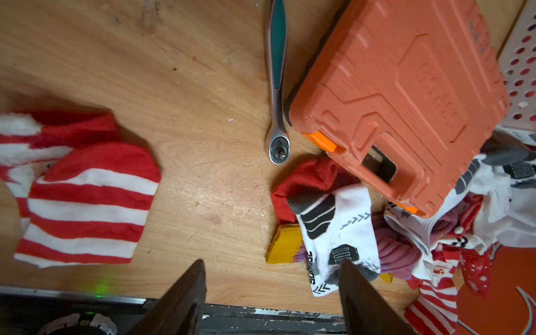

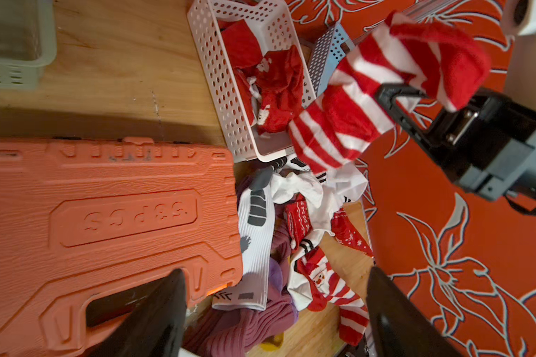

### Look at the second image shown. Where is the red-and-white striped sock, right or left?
Right

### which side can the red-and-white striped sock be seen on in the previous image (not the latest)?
Left

